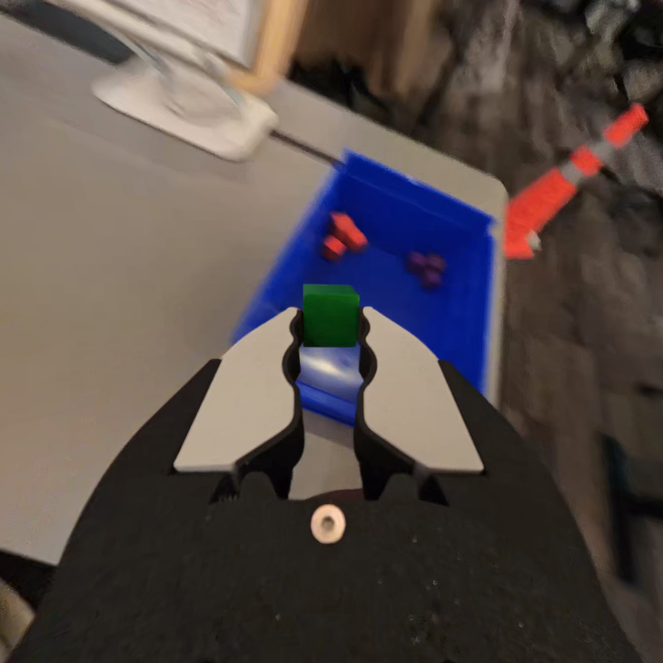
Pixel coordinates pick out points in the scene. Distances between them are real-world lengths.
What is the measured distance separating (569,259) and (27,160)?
2353 mm

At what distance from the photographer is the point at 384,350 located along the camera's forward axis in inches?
3.85

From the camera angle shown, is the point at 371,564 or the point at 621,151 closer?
the point at 371,564

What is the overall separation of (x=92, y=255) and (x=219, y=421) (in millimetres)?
362

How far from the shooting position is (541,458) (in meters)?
1.16

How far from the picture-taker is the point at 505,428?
0.07 meters

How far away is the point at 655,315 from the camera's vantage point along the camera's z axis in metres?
1.71

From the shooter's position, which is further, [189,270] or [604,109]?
[604,109]

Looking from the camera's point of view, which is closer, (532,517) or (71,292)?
(532,517)

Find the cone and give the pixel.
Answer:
(559, 190)

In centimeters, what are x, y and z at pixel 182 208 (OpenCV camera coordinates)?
(-19.9, -16.5, 37.2)

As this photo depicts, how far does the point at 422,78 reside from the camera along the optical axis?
7.535 ft

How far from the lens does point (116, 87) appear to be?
0.43 m

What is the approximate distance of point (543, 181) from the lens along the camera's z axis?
4.557 ft

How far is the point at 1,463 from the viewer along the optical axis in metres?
0.23

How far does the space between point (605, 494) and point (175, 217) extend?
1.77 m

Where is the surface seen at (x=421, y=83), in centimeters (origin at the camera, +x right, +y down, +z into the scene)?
(73.2, -201.2, 225.5)

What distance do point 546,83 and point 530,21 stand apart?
5.634 feet

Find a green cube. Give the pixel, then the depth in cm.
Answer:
[330, 315], 12.8 cm
